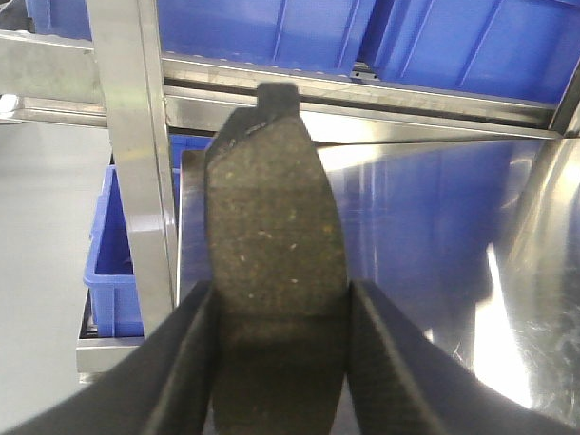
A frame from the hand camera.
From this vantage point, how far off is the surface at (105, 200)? Roughly 37.3 inches.
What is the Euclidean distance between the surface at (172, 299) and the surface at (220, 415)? Roughly 23.7 inches.
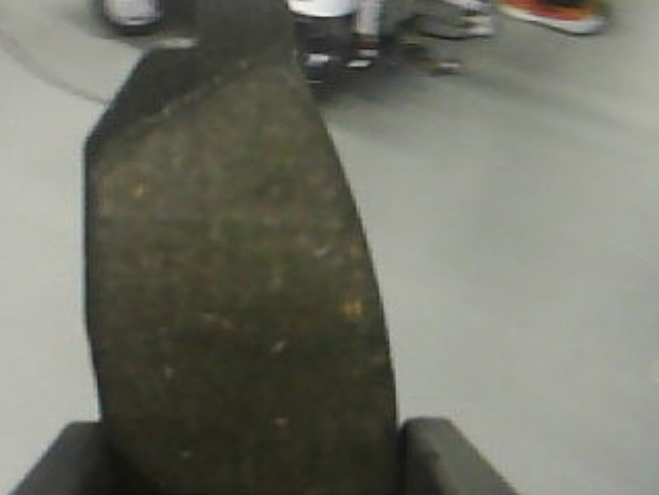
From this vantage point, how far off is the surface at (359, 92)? Roughly 94.3 inches.
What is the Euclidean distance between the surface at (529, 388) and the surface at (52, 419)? Roughly 28.9 inches.
